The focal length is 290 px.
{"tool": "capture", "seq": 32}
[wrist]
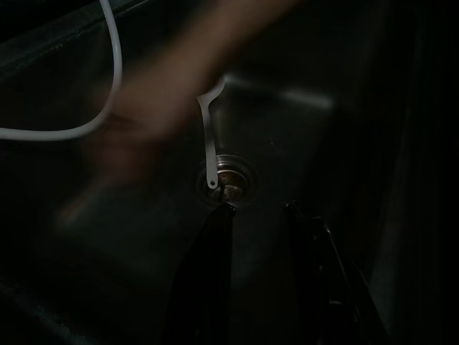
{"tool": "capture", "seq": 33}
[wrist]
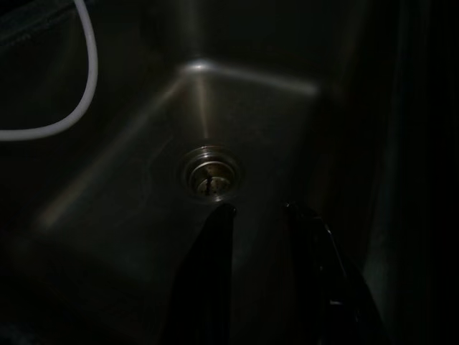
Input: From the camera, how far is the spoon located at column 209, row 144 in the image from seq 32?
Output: Approximately 47.5 cm.
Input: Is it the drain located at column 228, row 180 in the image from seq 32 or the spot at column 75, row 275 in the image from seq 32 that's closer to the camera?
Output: The spot at column 75, row 275 in the image from seq 32.
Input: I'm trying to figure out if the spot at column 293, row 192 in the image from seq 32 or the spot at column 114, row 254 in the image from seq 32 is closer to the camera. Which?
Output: The spot at column 114, row 254 in the image from seq 32.
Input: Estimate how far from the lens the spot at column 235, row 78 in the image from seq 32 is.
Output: Approximately 55.3 cm.
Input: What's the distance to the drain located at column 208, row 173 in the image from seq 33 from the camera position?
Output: Approximately 42.7 cm.
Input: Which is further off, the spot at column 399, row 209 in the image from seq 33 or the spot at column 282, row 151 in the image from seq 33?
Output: The spot at column 282, row 151 in the image from seq 33.
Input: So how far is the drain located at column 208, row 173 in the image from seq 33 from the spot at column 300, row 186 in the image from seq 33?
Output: Approximately 13.3 cm.
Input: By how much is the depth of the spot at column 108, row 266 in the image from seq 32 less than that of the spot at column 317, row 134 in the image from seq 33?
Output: 10.7 cm.
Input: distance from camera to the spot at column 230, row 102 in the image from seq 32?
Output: Approximately 53.9 cm.
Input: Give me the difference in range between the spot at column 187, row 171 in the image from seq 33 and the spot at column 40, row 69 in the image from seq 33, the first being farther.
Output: Approximately 10.3 cm.
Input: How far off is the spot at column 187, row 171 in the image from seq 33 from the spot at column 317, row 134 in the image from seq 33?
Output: Approximately 20.8 cm.
